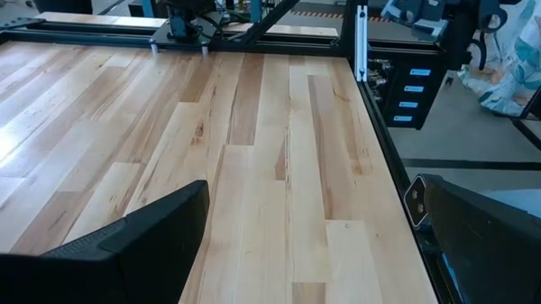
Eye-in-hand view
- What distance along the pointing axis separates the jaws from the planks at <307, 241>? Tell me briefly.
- About 15.7cm.
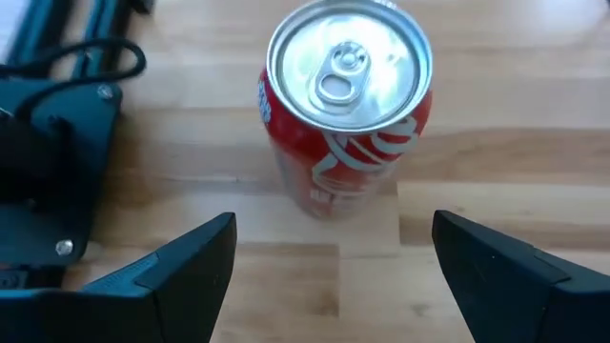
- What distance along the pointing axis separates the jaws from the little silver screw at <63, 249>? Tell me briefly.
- About 5.7cm.
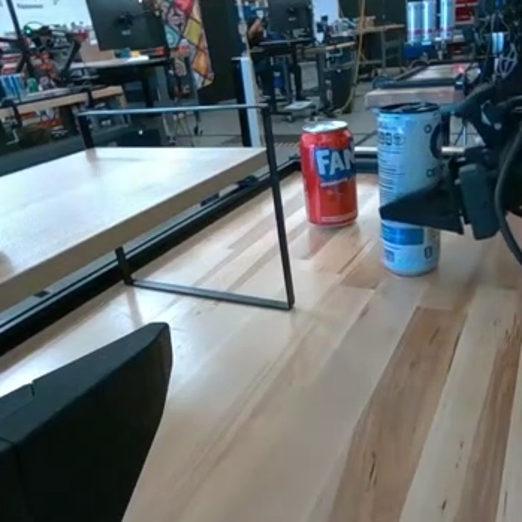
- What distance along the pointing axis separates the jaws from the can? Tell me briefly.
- About 34.4cm.
